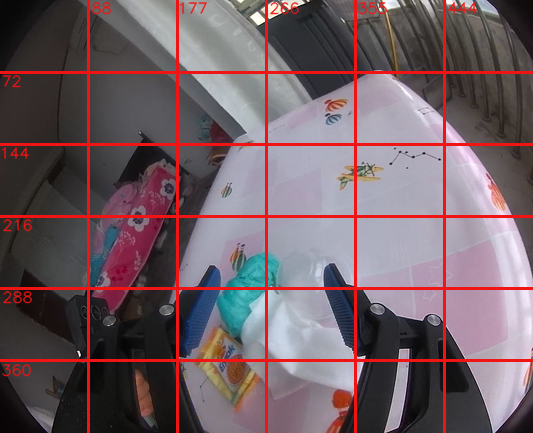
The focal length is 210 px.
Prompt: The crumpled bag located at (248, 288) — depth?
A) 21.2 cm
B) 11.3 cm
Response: A) 21.2 cm

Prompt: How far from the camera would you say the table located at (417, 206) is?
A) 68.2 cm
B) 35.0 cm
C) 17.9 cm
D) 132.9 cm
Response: C) 17.9 cm

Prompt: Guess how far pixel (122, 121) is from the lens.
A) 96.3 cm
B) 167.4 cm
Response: B) 167.4 cm

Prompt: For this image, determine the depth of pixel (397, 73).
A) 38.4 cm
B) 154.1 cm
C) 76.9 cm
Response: C) 76.9 cm

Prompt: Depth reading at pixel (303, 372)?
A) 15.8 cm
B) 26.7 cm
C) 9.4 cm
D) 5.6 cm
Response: A) 15.8 cm

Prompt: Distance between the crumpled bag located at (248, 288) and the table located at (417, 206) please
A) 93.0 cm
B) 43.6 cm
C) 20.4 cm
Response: C) 20.4 cm

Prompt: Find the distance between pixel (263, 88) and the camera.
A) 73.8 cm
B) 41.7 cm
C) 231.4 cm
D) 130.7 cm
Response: A) 73.8 cm

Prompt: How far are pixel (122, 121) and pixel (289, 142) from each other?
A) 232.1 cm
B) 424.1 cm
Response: A) 232.1 cm

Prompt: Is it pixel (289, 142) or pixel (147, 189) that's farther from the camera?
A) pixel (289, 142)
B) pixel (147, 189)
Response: B) pixel (147, 189)

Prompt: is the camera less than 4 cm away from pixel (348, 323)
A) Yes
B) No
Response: B) No

